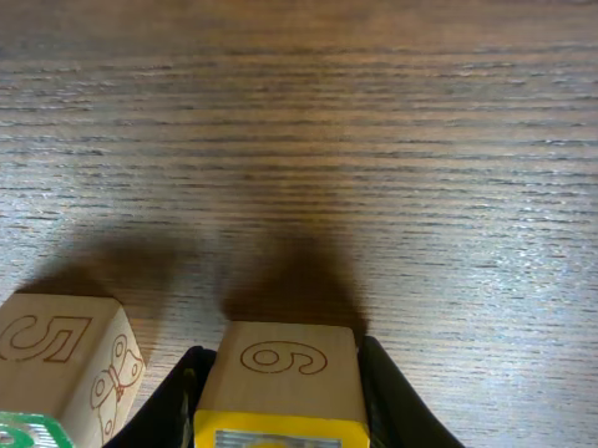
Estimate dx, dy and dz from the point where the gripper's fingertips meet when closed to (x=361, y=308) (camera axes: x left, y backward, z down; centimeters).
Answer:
(-2.1, 0.2, -1.5)

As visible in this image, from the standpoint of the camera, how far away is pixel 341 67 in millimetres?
64

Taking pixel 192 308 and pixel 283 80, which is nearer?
pixel 283 80

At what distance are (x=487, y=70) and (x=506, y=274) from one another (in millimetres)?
43

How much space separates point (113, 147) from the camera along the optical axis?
0.07 m

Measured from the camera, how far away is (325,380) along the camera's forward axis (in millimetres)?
79

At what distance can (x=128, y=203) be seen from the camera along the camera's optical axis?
0.08m

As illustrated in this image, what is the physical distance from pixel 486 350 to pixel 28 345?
0.10 m

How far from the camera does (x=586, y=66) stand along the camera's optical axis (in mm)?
62

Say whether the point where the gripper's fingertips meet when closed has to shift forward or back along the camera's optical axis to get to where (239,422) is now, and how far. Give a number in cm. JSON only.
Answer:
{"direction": "back", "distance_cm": 2.3}

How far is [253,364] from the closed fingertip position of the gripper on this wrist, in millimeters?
14

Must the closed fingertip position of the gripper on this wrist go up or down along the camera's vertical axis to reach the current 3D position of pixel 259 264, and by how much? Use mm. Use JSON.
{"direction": "up", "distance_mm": 25}

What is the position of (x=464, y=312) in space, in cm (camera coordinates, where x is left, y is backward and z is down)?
(-3.7, -9.2, 2.0)

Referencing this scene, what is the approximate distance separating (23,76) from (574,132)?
9.3cm

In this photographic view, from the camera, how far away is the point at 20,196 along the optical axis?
0.266 feet

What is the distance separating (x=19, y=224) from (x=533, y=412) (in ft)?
0.45

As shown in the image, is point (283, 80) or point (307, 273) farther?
point (307, 273)

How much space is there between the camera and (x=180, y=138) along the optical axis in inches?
2.83

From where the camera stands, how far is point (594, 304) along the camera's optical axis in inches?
3.47

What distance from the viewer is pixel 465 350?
0.326 ft

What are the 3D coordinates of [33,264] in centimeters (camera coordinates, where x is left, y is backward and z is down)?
(6.4, -9.2, 1.0)

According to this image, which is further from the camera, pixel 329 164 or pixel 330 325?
pixel 330 325

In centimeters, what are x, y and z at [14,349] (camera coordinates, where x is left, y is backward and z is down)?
(6.2, -8.4, 2.7)

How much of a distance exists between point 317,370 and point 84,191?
0.195ft

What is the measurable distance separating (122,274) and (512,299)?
0.09 meters
